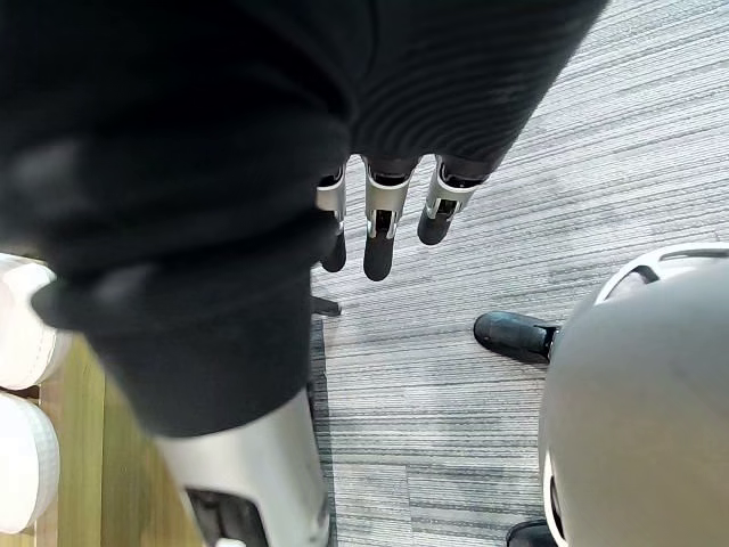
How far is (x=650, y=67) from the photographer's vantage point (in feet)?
1.683

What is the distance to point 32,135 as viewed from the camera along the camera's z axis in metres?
0.032

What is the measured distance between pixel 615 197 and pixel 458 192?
0.524 metres

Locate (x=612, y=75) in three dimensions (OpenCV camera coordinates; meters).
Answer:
(0.406, -0.332, 0.533)

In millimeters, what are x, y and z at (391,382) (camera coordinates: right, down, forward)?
(65, 171, 609)

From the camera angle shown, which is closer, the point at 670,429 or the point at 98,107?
the point at 98,107

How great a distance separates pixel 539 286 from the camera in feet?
1.745

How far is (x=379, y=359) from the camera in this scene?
0.622 metres

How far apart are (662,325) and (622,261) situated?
47.3 cm

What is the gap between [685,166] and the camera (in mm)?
480

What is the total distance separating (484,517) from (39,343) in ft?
1.955

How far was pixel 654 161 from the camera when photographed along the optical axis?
0.497 metres

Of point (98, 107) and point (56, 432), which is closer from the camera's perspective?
point (98, 107)

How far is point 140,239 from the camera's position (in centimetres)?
4.1

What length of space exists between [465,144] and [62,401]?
1.009 feet

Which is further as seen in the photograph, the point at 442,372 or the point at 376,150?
the point at 442,372

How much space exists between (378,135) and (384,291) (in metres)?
0.568

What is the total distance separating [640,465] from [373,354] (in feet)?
1.715

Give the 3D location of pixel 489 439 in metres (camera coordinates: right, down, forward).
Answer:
(0.209, 0.238, 0.533)

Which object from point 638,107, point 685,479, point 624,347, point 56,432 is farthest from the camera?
point 638,107

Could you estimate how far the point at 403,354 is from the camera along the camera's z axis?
0.605 metres

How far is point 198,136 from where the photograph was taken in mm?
38

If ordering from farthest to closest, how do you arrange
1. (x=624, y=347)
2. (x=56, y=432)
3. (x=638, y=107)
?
(x=638, y=107) → (x=56, y=432) → (x=624, y=347)
